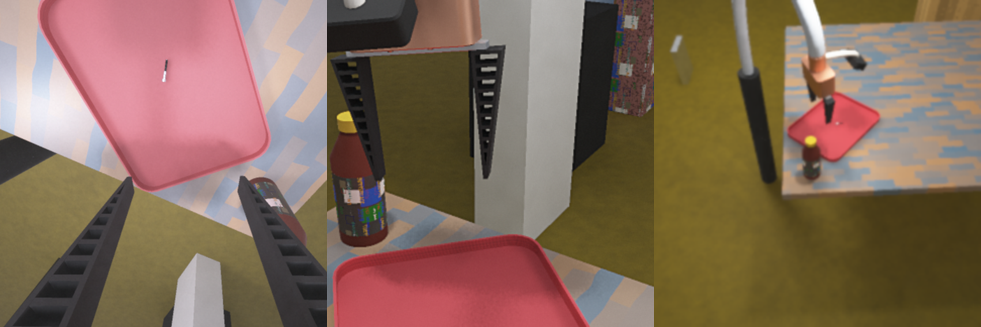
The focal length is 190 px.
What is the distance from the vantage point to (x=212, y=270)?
1.274m

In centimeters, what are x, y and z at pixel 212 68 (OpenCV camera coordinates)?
(6.3, -12.1, 24.3)

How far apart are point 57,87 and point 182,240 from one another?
1249mm

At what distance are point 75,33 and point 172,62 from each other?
0.129 meters

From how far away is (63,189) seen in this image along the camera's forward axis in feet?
4.379

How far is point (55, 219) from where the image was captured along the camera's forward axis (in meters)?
1.479

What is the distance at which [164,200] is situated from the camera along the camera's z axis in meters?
1.213

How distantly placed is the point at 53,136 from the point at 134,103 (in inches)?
6.17

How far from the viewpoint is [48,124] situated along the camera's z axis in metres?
0.332

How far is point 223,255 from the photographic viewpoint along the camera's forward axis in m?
1.318

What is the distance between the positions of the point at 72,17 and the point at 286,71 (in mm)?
274

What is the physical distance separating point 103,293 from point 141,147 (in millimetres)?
1964

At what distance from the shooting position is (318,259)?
3.845ft

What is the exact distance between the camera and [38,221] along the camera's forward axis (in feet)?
4.993

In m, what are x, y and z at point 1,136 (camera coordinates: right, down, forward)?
(-0.950, -0.164, 1.244)

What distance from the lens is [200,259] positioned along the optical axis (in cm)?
131.8

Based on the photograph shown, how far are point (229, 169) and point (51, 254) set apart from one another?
1853mm

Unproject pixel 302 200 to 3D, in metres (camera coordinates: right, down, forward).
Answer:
(0.228, 0.060, 0.297)
